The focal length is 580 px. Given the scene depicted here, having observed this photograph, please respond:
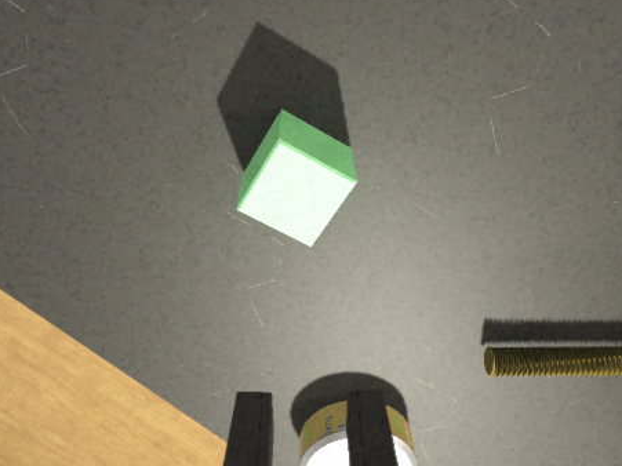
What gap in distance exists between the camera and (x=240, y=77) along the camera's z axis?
30.4cm

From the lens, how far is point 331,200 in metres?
0.292

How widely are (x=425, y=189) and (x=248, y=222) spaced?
0.107 meters

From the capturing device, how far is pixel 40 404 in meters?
1.734

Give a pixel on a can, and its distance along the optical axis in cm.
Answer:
[333, 443], 40.2 cm

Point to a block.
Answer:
[297, 178]

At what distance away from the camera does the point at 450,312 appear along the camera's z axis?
388mm

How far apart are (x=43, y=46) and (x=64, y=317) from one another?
0.181 meters

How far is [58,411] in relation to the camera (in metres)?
1.750

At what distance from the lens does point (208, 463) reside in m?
1.884

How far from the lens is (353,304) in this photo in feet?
1.258

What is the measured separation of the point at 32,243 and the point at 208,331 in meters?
0.126

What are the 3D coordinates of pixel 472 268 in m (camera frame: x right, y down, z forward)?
(0.103, 0.022, 0.369)

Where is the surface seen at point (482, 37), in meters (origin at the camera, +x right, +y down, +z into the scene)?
(0.087, -0.100, 0.295)

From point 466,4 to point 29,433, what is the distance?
1.937 m

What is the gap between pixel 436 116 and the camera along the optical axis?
31.6 centimetres
